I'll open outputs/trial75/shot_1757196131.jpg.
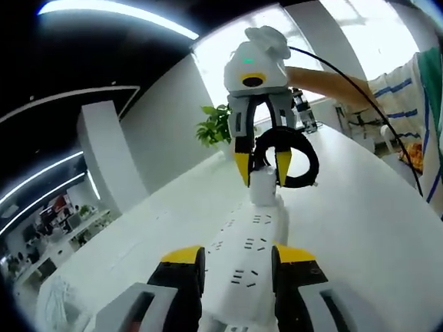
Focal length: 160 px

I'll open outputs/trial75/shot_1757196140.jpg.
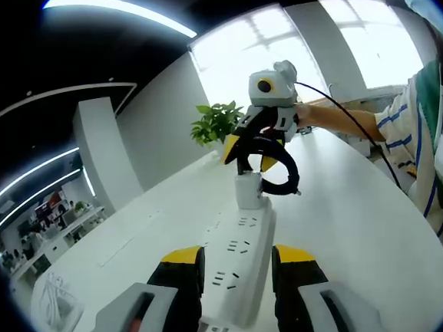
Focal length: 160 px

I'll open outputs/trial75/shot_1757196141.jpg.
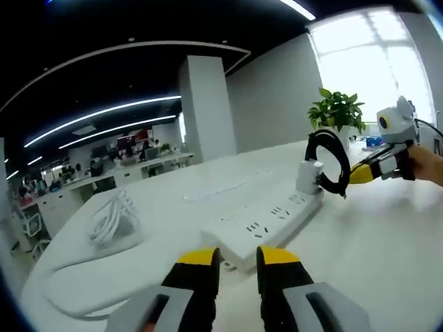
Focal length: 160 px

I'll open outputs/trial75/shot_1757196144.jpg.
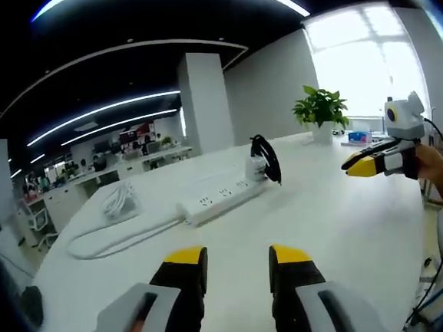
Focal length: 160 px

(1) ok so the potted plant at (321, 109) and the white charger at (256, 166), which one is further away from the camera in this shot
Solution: the potted plant
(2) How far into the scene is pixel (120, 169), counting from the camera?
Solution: ~203.7 cm
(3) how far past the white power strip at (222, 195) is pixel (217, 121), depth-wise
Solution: ~253.7 cm
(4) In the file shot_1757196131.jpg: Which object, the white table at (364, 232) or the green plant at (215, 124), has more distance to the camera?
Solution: the green plant
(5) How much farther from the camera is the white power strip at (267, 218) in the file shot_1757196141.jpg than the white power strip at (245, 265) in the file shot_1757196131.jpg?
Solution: 5.1 cm
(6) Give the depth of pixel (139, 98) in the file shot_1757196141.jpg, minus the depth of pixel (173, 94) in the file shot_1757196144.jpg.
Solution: -86.8 cm
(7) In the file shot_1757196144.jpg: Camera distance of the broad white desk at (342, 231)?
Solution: ~15.8 cm
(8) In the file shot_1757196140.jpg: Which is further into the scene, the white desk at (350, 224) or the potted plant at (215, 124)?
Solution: the potted plant
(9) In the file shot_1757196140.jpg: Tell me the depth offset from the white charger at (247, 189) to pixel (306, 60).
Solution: ~142.1 cm
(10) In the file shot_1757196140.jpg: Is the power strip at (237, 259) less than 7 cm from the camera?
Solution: no
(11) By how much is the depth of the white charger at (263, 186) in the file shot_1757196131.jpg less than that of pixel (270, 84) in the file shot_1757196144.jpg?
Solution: 232.7 cm
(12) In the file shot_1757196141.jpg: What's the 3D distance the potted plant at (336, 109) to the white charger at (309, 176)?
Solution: ~72.2 cm
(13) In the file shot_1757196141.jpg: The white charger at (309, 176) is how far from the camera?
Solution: ~21.9 cm
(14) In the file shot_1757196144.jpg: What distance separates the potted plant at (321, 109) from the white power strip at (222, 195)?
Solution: ~80.3 cm
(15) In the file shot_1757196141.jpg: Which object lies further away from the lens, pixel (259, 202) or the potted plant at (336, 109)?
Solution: the potted plant at (336, 109)
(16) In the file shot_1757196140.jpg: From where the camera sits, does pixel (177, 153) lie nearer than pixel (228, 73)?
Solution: no
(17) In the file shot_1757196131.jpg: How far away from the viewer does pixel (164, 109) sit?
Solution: ~263.0 cm
